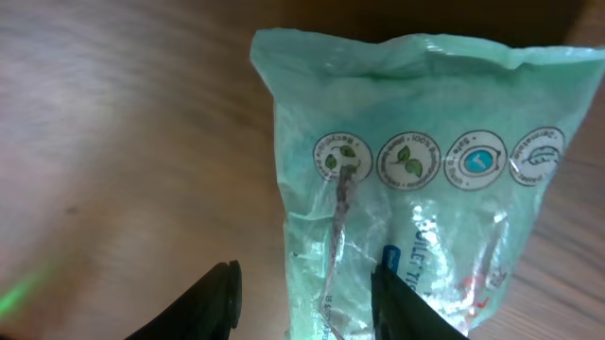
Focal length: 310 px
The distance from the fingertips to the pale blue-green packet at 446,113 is 6.4 cm.
